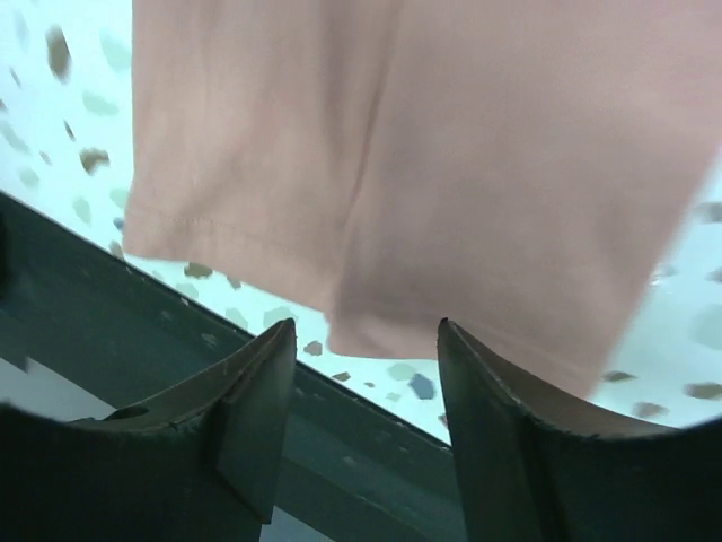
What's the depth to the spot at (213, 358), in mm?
247 mm.
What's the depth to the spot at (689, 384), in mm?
177 mm.
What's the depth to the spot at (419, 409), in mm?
224 mm.
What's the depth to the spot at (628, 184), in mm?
154 mm.
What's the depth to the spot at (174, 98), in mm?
193 mm.
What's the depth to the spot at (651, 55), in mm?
137 mm.
